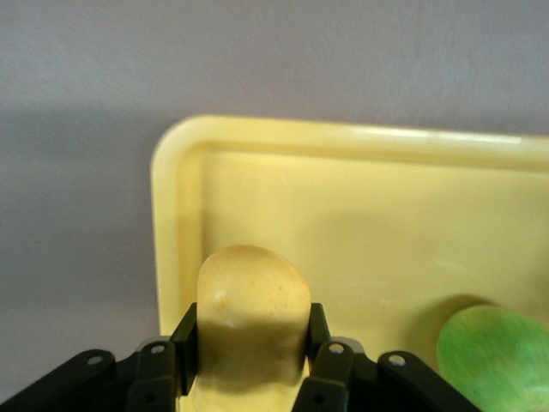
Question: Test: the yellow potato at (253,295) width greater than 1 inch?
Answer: Yes

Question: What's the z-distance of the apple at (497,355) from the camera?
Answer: 8.2 inches

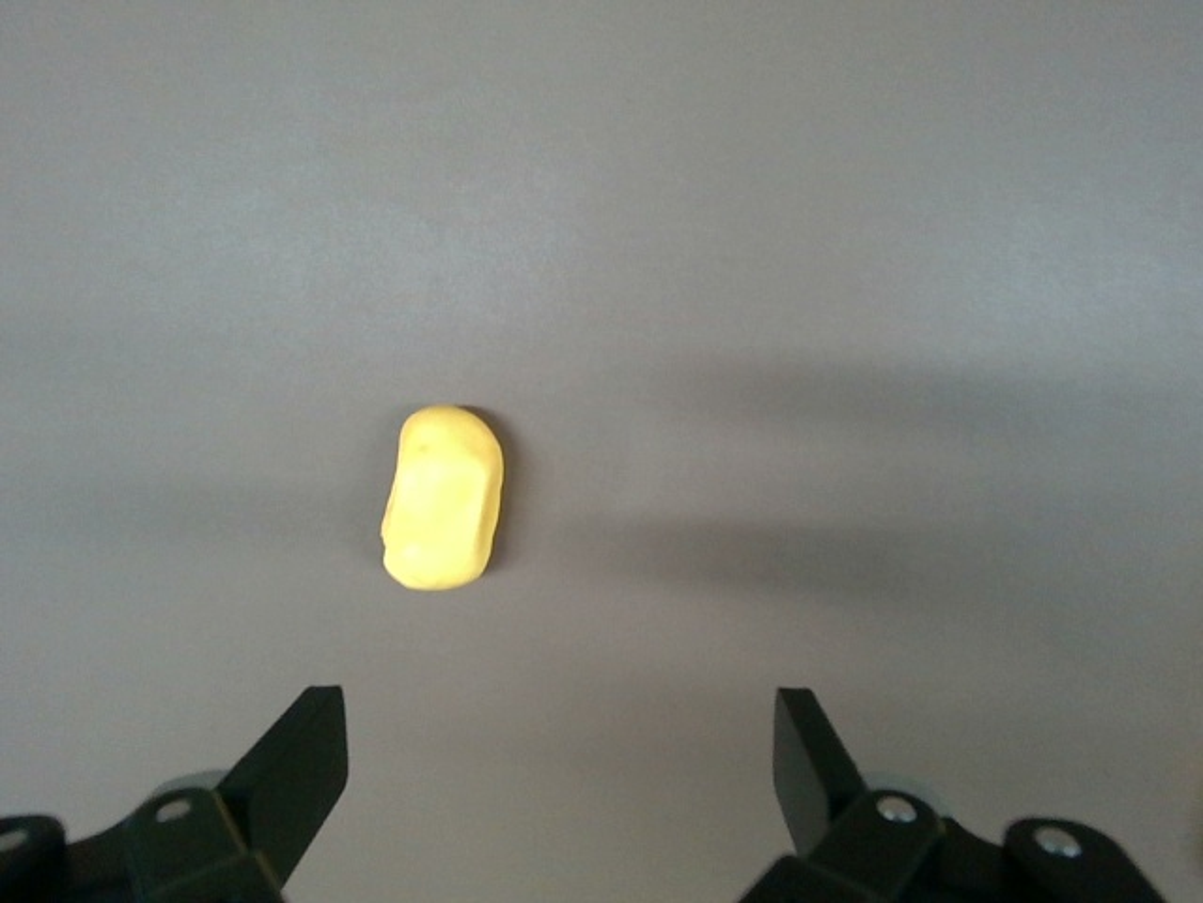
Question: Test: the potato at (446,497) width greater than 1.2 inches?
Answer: Yes

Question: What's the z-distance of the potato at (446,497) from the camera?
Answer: 13.4 inches

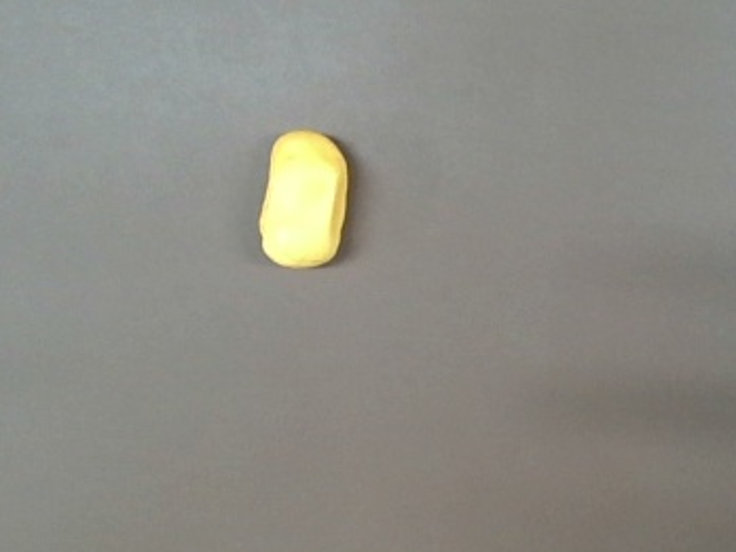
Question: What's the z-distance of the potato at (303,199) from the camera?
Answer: 21.4 inches

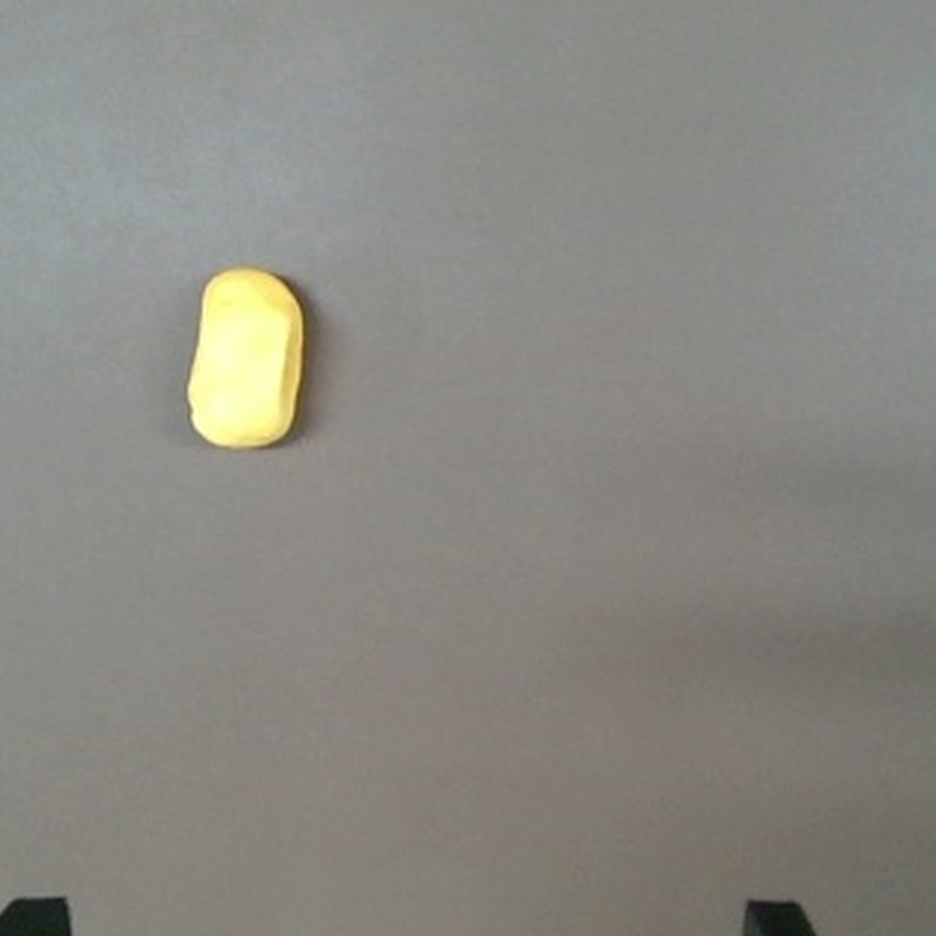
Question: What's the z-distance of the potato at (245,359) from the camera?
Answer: 22.7 inches

